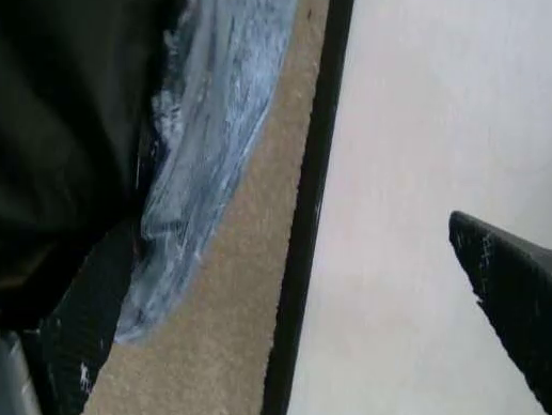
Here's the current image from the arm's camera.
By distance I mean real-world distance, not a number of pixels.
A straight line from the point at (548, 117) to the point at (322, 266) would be 248 mm long.
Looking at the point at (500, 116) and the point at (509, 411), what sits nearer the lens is the point at (509, 411).
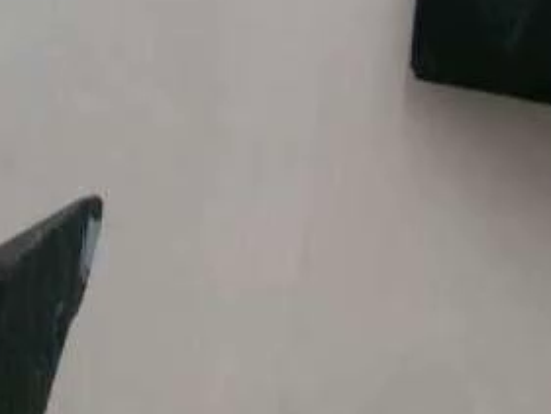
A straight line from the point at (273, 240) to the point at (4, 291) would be 497 mm long.
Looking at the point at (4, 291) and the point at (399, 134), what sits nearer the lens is the point at (4, 291).
